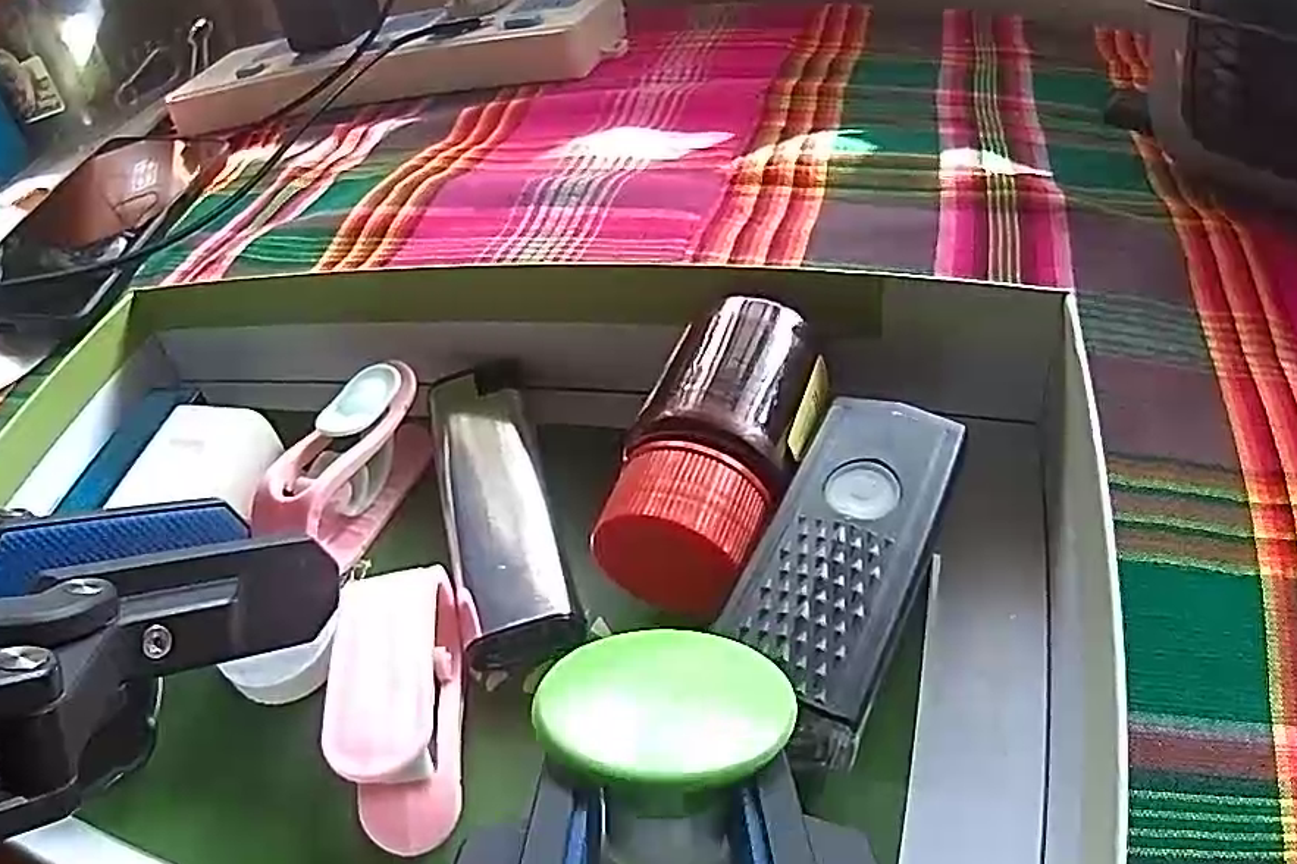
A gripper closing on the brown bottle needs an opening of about 28 mm.
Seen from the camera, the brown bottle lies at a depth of 155 mm.
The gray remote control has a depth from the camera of 134 mm.
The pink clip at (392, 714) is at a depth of 127 mm.
